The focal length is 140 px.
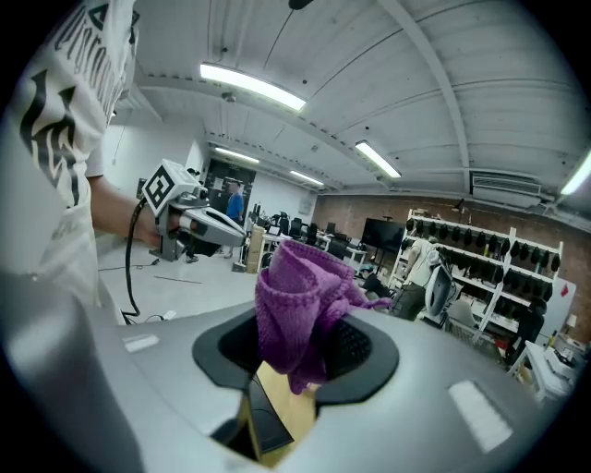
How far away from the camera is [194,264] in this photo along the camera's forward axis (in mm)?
2172

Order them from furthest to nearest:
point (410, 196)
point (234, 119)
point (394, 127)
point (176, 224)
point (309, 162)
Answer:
point (309, 162) → point (410, 196) → point (234, 119) → point (394, 127) → point (176, 224)

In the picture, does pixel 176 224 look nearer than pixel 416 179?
Yes

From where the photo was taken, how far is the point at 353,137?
2.177m

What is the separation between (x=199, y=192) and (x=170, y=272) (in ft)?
7.921

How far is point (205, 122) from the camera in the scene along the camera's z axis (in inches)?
95.39

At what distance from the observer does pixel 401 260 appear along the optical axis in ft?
8.419

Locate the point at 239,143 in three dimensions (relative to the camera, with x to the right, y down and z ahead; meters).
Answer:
(-1.682, -2.578, 3.448)

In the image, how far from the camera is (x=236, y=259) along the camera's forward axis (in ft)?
9.938

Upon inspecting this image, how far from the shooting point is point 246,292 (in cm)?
196.7

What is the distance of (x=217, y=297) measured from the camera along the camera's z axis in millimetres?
1644

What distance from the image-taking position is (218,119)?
2.328m

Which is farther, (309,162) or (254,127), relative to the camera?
(309,162)

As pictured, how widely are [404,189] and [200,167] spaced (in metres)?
6.096

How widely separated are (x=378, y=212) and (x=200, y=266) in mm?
4707

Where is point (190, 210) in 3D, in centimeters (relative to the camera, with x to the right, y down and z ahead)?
(-16.7, -3.5, 18.4)

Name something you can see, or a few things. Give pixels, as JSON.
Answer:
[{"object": "cloth", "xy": [300, 310]}, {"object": "box", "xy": [267, 426]}]

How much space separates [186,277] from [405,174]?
191.60 inches
